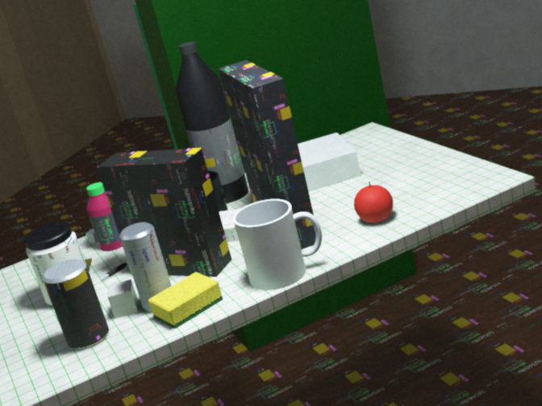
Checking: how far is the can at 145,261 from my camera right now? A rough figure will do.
1.2m
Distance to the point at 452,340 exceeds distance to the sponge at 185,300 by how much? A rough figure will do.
1.4m
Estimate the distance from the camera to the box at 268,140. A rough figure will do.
1.3m
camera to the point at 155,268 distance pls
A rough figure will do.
1.2m
